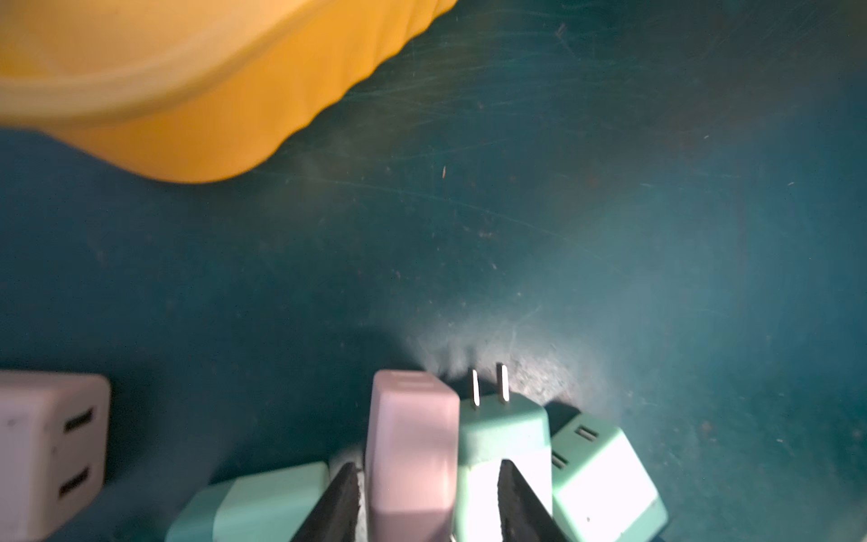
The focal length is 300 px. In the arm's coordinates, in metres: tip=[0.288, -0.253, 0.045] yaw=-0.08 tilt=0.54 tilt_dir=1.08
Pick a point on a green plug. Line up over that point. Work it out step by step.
Green plug: at (504, 427)
Going straight down, the gripper lands at: (429, 458)
Error right in the image ≈ 0.028 m
Error up in the image ≈ 0.004 m
Image right, in the arm's axes = (cos(yaw), sin(yaw)) = (cos(-0.08), sin(-0.08)) = (0.997, -0.080)
Image up, in the arm's axes = (-sin(yaw), cos(yaw)) = (0.080, 0.997)
Move = error right × image right + error up × image up = 0.028 × (0.997, -0.080) + 0.004 × (0.080, 0.997) = (0.028, 0.002) m
Target = tip + move = (0.288, -0.253) + (0.028, 0.002) = (0.316, -0.251) m
Distance to move = √(0.028² + 0.002²) = 0.028 m
Lined up before the move (within 0.02 m)? 0.028 ≥ 0.02, so no
